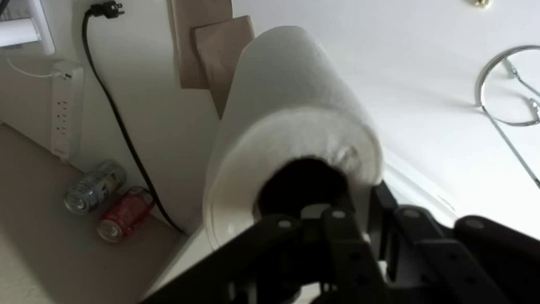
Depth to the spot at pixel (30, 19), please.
69.2 cm

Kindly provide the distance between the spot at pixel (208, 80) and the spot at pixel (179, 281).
62.2 cm

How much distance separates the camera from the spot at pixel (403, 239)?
11.3 cm

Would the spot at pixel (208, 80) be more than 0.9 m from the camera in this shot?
No

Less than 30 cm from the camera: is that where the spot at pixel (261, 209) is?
Yes

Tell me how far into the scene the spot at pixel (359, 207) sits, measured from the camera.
16.1 cm

